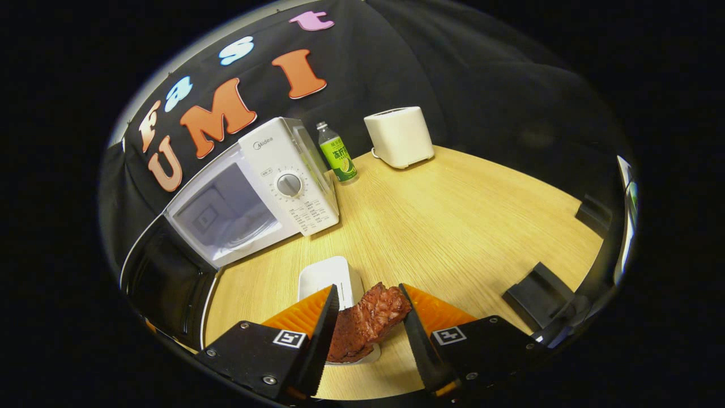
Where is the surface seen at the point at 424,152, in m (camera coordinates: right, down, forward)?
(0.157, -0.167, 0.427)

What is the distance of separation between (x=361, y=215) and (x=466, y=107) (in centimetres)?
69.9

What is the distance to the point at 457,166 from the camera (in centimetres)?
37.8

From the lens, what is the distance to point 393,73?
1.853 ft

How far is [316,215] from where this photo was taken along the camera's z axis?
33.8 cm

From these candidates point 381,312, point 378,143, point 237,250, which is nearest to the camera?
point 381,312

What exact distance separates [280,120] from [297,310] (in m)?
0.285

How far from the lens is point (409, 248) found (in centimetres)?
25.3

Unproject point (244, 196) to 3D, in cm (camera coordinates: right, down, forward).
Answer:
(-27.1, -3.3, 34.3)

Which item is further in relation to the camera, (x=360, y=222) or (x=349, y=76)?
(x=349, y=76)

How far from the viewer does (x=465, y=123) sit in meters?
0.625

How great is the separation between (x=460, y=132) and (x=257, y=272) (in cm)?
96.5

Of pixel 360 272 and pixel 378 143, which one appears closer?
pixel 360 272

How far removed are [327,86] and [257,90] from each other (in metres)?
0.299

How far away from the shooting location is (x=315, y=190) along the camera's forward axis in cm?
31.0

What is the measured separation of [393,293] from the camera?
11.5 cm

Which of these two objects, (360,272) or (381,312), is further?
(360,272)

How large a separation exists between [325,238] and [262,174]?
0.620ft

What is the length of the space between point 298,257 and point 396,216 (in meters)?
0.214

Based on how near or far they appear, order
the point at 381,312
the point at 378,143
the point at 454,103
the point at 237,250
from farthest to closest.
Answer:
the point at 454,103
the point at 378,143
the point at 237,250
the point at 381,312

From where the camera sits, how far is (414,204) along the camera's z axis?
334 millimetres

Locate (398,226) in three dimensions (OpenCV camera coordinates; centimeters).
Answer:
(5.9, 3.5, 30.2)

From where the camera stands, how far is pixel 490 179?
29.3cm
